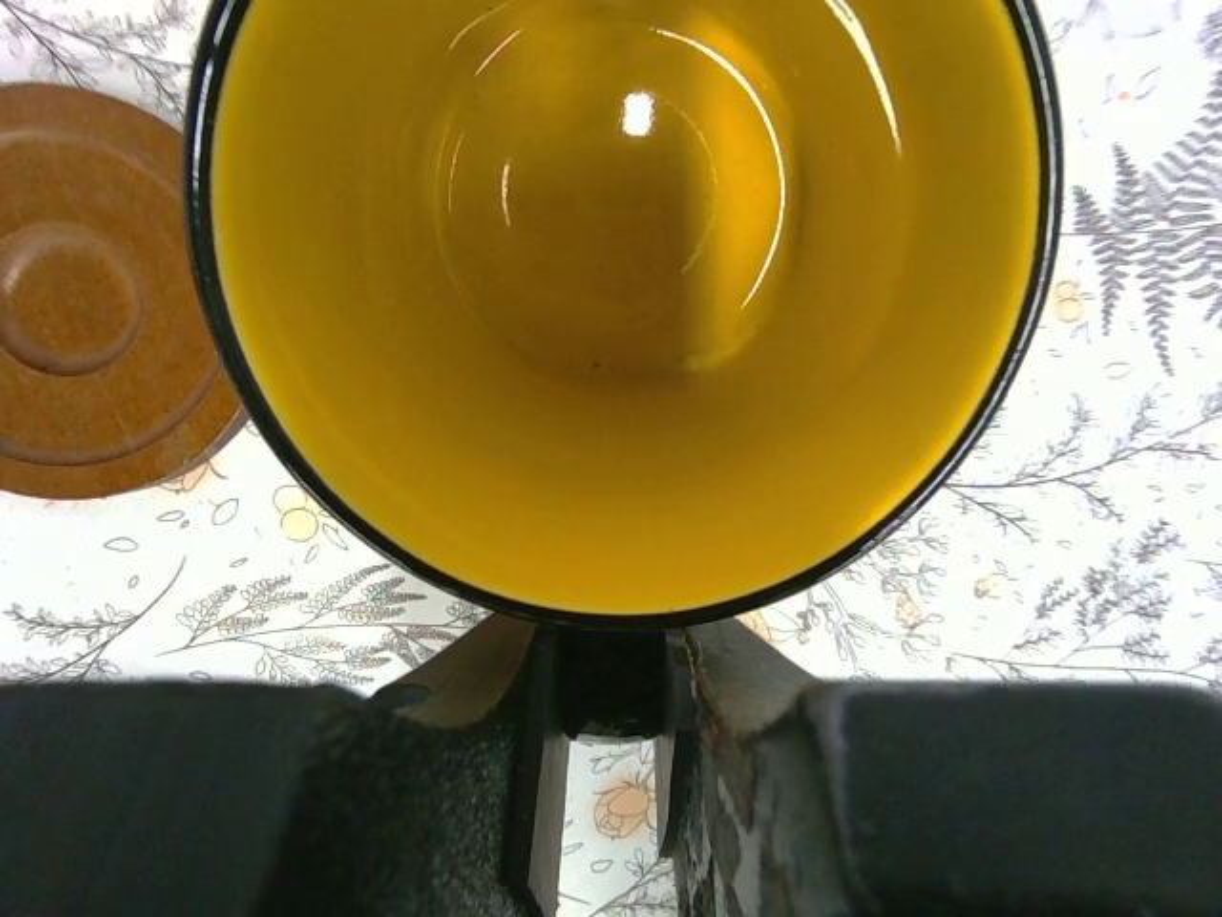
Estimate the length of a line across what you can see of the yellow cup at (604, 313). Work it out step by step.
True size ≈ 8.8 cm
Edge pixels: (209, 313), (1033, 313)
Size in the image = 1033 − 209 = 824 px
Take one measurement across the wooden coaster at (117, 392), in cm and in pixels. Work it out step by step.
True size ≈ 10.3 cm
Edge pixels: (120, 102), (120, 491)
Size in the image = 491 − 102 = 389 px
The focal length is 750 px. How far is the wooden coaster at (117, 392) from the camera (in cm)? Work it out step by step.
Depth = focal length × true size ÷ size in the image = 750 × 10.3 ÷ 389 = 19.9 cm
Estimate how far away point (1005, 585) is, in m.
0.248
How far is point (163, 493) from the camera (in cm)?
21.5
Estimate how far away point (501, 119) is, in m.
0.139
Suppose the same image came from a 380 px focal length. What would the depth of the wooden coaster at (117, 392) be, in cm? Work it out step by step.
Depth = focal length × true size ÷ size in the image = 380 × 10.3 ÷ 389 = 10.1 cm
